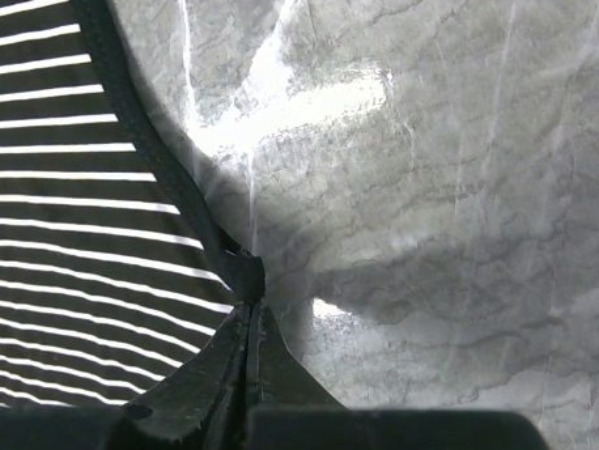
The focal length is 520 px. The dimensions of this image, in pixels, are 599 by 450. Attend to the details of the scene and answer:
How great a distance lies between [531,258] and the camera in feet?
0.438

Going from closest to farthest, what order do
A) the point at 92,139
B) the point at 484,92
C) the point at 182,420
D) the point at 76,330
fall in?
the point at 182,420
the point at 484,92
the point at 92,139
the point at 76,330

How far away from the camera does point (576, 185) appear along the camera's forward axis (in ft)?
0.413

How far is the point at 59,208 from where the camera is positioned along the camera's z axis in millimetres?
185

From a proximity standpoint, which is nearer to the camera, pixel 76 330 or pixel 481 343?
pixel 481 343

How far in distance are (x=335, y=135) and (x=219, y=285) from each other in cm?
6.1

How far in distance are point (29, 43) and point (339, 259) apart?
0.127 metres

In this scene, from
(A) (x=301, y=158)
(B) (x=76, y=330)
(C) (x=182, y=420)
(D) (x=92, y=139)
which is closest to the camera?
(C) (x=182, y=420)

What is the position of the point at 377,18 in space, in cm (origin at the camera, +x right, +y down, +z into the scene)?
(1.9, -5.2, 13.3)

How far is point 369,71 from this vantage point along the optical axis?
13.7 centimetres

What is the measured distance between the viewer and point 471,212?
0.447ft

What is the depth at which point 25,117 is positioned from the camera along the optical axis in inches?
7.11

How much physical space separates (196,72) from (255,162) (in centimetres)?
3.2

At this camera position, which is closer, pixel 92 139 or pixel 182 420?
pixel 182 420

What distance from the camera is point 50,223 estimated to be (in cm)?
18.8

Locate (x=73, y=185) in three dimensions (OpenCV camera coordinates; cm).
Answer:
(-8.0, -1.4, 18.0)

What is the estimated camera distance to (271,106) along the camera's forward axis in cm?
14.9

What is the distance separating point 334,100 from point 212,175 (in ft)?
0.150

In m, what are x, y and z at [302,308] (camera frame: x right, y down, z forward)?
(0.001, 0.026, 0.162)

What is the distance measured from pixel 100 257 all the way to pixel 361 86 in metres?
0.111

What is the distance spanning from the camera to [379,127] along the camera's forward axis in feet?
0.457

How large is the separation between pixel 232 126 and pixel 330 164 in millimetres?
32
